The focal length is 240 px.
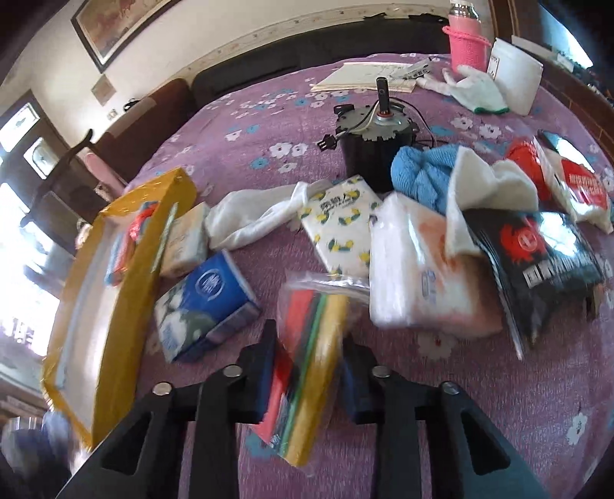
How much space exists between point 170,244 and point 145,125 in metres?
1.450

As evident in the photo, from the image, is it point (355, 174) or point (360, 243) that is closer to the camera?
point (360, 243)

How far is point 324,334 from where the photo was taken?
0.099 meters

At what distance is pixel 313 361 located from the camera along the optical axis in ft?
0.318

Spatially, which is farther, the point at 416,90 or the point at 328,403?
the point at 416,90

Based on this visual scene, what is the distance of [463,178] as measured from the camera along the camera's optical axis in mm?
83

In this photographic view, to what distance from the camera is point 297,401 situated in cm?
9.3

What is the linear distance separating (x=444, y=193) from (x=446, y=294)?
0.068m

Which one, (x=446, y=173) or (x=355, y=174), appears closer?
(x=446, y=173)

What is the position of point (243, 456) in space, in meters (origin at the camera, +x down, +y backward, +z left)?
(0.114, -0.102, 0.035)

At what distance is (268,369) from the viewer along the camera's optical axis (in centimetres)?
8.7

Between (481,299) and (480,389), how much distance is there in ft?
0.175

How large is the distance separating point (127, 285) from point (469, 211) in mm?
239

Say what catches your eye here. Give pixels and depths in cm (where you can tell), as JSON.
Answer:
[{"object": "white sock", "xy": [249, 222], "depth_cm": 17.5}, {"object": "pink-white pack", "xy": [421, 276], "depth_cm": 7.4}, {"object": "black motor", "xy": [373, 146], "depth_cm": 13.9}, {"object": "lemon-print pack", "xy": [341, 218], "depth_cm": 13.8}, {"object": "tray", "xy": [146, 268], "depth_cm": 18.0}, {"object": "black packet", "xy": [537, 260]}]

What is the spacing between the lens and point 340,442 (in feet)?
0.314

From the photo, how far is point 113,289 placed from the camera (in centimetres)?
22.2

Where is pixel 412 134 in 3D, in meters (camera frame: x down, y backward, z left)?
(-0.094, -0.138, -0.079)

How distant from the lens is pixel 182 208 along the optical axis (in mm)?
231
